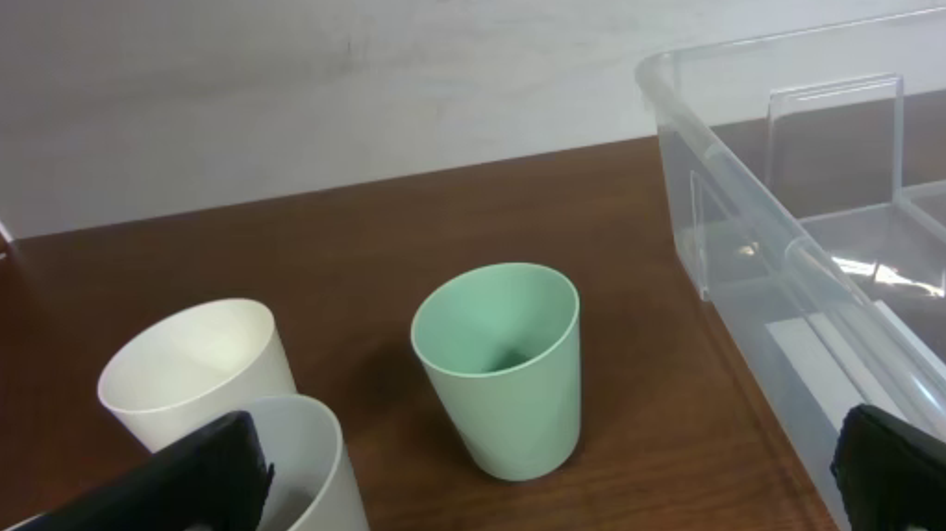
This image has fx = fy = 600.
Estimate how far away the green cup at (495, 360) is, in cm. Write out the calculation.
True size ~ 10.1 cm
Edges: (495, 265), (495, 476)
Apparent size = 476 - 265 = 211 px
Distance from the camera = focal length * true size / apparent size = 600 * 10.1 / 211 = 28.7 cm
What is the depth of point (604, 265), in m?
0.444
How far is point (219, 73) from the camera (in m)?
0.577
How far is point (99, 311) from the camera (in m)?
0.489
